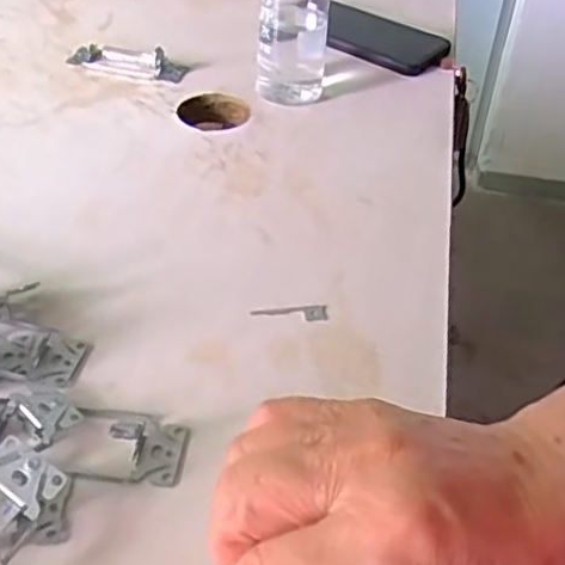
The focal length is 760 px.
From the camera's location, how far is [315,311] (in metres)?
0.437

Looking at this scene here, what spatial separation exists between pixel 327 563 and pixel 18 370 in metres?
0.220

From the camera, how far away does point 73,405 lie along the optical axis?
1.223 feet

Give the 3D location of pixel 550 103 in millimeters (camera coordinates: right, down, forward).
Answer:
(539, -361, 1503)

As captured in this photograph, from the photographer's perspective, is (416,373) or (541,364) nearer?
(416,373)

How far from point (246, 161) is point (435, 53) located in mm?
250

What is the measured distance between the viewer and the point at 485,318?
1426 mm

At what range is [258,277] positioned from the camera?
0.455 meters

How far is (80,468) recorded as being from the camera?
0.354m

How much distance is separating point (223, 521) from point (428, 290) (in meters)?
0.234

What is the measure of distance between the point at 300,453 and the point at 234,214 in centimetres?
26.8

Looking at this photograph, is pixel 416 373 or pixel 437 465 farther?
pixel 416 373

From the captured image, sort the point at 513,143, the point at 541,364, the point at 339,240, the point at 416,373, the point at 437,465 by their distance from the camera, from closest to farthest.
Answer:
the point at 437,465 < the point at 416,373 < the point at 339,240 < the point at 541,364 < the point at 513,143

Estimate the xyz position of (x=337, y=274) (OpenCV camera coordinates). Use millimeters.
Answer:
(33, -5, 459)

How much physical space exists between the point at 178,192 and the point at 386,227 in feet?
0.472

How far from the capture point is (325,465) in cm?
25.2

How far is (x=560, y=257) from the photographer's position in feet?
5.306

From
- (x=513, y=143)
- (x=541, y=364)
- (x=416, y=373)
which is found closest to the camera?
(x=416, y=373)

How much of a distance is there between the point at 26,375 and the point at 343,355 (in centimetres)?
16.6

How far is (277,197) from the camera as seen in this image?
520 millimetres

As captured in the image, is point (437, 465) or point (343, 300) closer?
point (437, 465)

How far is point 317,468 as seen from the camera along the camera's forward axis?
0.828ft

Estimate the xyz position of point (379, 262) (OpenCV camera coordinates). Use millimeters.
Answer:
(60, -13, 467)
